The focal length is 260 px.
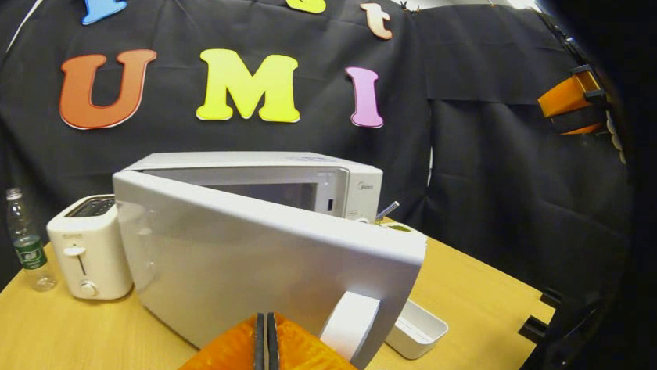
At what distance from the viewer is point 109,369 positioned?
0.12m

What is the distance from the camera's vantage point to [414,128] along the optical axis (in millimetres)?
1077

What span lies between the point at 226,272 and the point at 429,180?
1173 mm

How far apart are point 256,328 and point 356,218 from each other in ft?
1.01

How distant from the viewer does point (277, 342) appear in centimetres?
9.4

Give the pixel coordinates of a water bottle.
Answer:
(27, 246)

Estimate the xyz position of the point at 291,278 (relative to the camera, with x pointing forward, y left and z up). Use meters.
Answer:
(0.135, 0.020, -0.062)

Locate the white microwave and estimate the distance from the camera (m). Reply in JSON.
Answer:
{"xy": [281, 170], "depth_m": 0.343}

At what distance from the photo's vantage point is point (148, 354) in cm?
17.3

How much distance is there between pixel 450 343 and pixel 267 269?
0.36 m

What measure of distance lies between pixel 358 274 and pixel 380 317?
3.6 cm

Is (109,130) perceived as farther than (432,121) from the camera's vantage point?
No

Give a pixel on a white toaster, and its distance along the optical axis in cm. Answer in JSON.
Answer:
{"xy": [90, 258], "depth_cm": 21.2}

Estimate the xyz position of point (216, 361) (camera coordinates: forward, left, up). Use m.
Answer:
(0.071, 0.042, -0.084)

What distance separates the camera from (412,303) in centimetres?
33.4

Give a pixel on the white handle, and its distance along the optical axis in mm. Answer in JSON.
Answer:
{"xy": [350, 325], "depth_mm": 107}

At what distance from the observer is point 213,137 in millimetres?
670

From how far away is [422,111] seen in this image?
1079 millimetres

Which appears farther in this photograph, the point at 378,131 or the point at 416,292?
the point at 378,131

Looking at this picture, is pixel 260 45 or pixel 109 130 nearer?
pixel 109 130

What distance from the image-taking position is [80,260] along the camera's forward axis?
7.90 inches
